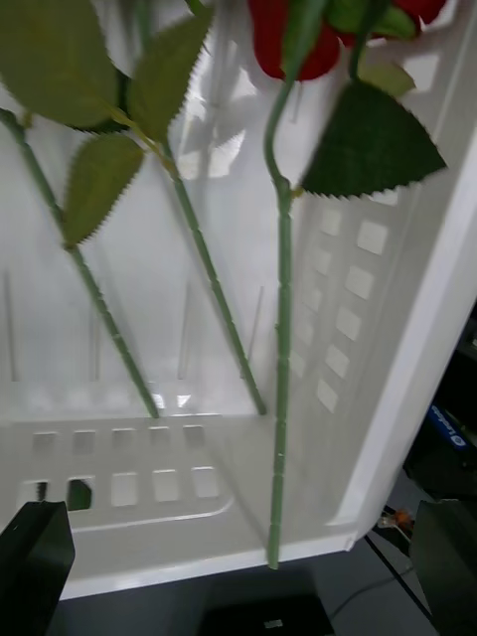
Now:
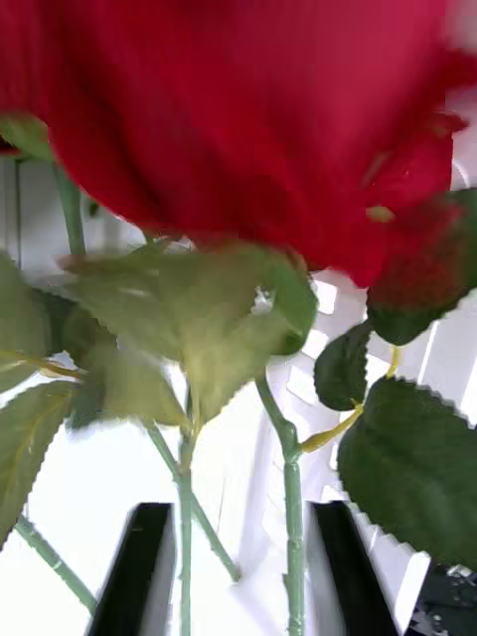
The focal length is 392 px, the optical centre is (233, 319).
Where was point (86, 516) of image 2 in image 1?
[142, 309]
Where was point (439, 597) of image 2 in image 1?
[459, 490]
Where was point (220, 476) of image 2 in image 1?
[253, 307]
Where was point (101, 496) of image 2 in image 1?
[154, 294]
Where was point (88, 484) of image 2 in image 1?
[145, 280]
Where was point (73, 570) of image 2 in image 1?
[129, 355]
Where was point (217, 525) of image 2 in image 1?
[248, 354]
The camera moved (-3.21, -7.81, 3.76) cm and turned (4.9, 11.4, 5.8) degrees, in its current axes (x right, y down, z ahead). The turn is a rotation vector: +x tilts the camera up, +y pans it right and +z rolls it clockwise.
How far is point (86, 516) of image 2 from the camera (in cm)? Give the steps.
In image 1: (142, 309)
Lens distortion: small
With the camera's turn undone = (142, 309) rotated by (-4.9, -11.4, -5.8) degrees = (56, 357)
Disparity in y = 357 − 516 = -159 px
Pixels from centre = 357 − 319 = 38 px
Depth = (focal length × move down − pixels from centre × move ahead) / disparity = (392 × (-7.81) − 38 × 3.76) / (-159) = (-3061.52 − 142.88) / (-159) = -3204.4 / (-159) = 20.2 cm
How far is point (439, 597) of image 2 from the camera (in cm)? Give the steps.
In image 1: (459, 490)
Lens distortion: too large to triangulate
Depth ≈ 35.7 cm
